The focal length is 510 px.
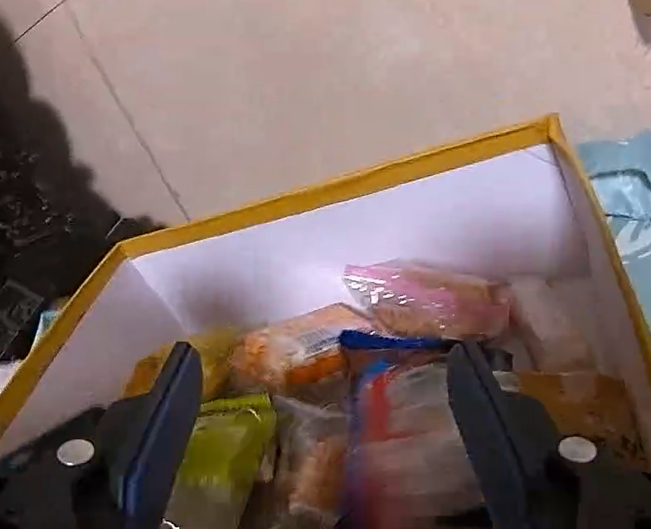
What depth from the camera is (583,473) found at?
0.225 ft

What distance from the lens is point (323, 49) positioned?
15.47 inches

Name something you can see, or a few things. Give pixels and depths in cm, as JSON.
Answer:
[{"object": "yellow-rimmed white box", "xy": [639, 339], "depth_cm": 13.1}, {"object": "pink-wrapped packet", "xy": [434, 298], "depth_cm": 23.3}, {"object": "green packet", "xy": [222, 456], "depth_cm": 22.3}]

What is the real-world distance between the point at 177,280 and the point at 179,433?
0.300 meters

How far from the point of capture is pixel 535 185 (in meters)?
0.265

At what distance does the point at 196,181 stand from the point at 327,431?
1.142 feet

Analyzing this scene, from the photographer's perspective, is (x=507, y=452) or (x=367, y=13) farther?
(x=367, y=13)

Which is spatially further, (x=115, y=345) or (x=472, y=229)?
(x=115, y=345)

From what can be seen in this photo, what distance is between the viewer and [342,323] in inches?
12.64

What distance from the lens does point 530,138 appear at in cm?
24.8

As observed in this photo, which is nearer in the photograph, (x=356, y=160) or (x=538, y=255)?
(x=538, y=255)

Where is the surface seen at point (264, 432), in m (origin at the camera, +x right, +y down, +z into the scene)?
(-0.029, 0.081, 0.237)

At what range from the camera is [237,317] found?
1.291ft

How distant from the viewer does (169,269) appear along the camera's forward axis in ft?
1.232

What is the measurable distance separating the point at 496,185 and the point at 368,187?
0.073 m

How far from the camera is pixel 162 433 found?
3.41 inches

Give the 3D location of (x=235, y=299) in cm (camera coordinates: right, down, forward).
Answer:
(-6.7, 2.7, 37.9)

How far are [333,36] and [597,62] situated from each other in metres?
0.217
